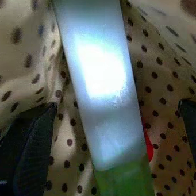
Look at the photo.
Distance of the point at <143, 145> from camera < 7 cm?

No.

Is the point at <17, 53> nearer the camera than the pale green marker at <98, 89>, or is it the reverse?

The point at <17, 53>.

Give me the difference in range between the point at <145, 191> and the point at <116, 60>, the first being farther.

2.5 cm.

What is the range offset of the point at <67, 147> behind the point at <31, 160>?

4.6 cm.

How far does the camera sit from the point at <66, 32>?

8.2 cm.

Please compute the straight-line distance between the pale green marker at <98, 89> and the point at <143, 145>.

4.0 cm.

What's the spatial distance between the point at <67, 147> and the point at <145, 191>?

4.4 cm.

